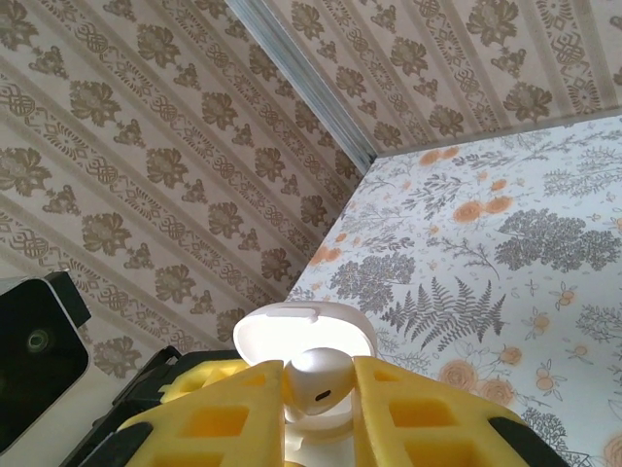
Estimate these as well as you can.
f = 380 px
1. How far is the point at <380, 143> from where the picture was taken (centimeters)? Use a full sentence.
Measured from the camera, the point at <380, 143> is 83.3 cm away.
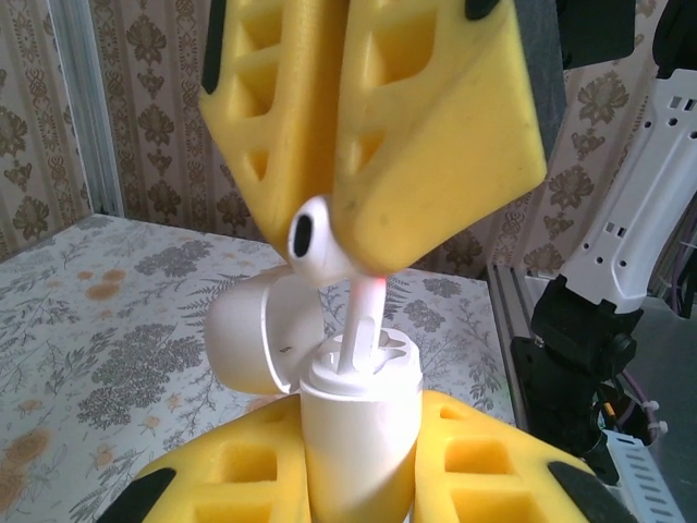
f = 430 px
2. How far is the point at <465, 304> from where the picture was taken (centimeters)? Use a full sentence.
Measured from the camera, the point at <465, 304> is 63.0 cm away.
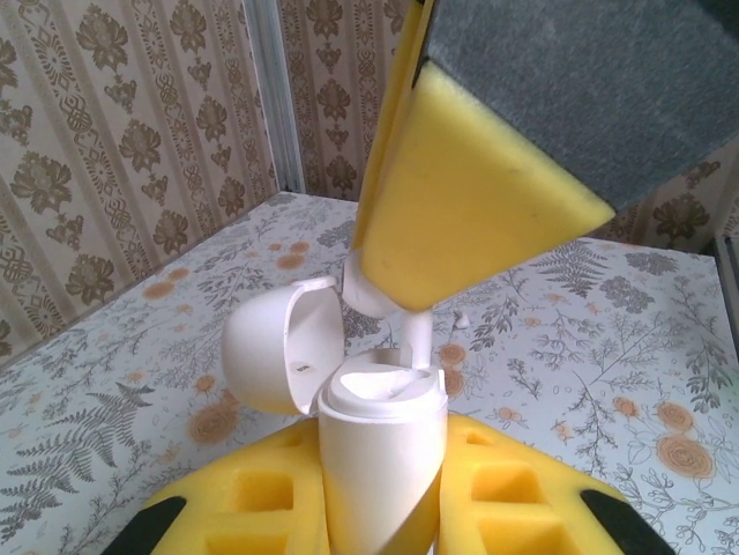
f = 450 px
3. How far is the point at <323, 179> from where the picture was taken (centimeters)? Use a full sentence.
Measured from the camera, the point at <323, 179> is 90.1 cm away.
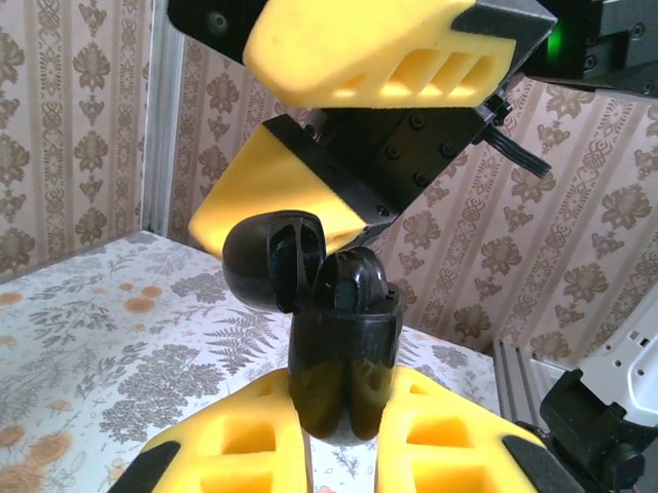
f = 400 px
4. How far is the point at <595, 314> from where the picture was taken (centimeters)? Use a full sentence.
Measured from the camera, the point at <595, 314> is 66.9 cm away.
